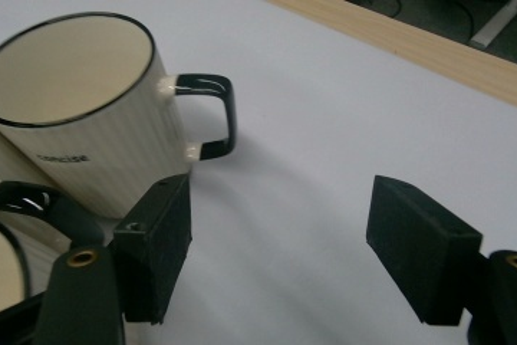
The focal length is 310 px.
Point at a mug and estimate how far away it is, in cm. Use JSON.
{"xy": [75, 89], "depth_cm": 20.1}
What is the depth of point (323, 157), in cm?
22.9
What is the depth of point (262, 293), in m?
0.179
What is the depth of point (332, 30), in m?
0.311
